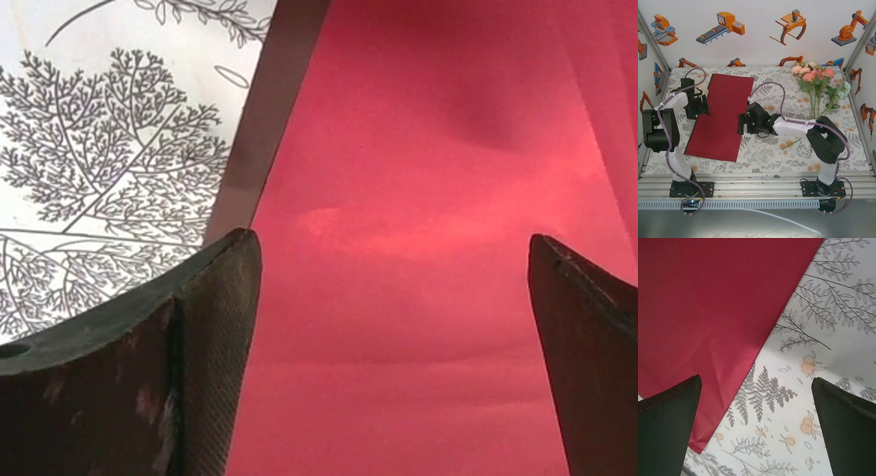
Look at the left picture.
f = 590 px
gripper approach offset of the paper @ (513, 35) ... 3.9 centimeters.
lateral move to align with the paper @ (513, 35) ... 3.0 centimeters to the right.
